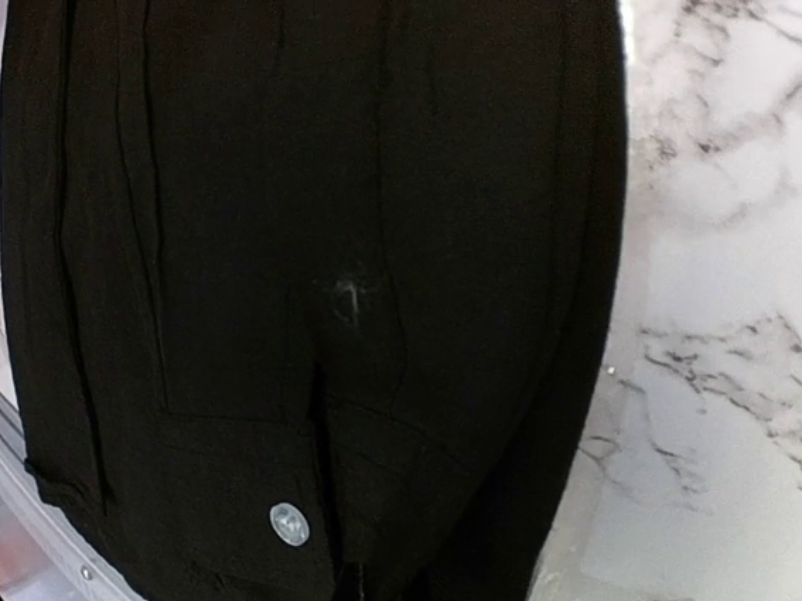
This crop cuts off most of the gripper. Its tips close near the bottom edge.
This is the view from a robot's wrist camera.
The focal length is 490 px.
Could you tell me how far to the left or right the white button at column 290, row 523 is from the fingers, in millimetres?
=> 18 millimetres to the left
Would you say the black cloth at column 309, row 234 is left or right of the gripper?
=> left
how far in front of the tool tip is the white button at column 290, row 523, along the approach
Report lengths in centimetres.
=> ~2.4 centimetres
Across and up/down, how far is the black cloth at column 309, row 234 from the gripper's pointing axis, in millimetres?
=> 11 millimetres to the left / 63 millimetres up
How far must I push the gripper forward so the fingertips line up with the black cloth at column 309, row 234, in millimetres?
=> ~36 millimetres
